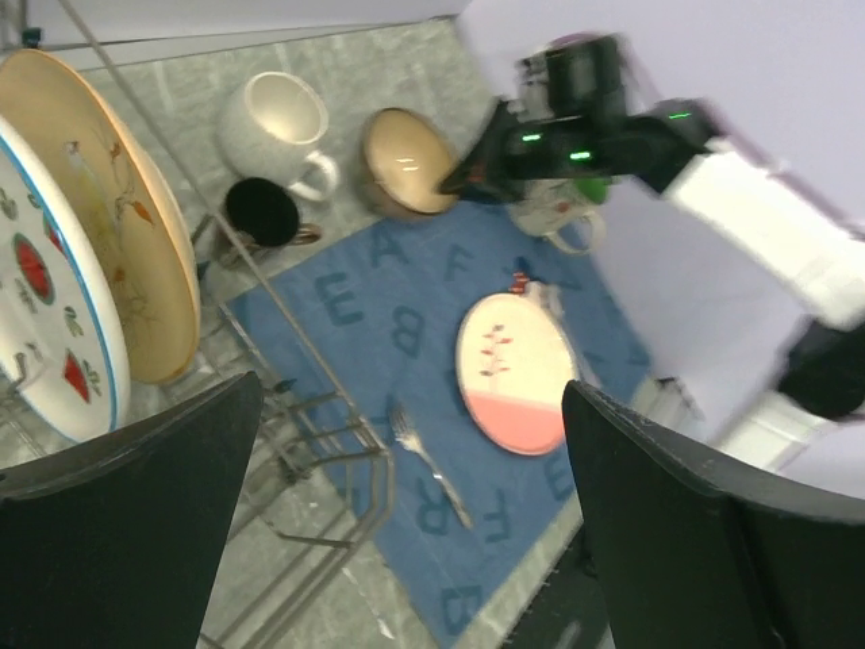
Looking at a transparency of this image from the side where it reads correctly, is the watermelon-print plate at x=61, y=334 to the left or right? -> Left
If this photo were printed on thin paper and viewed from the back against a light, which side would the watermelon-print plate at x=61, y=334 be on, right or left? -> Right
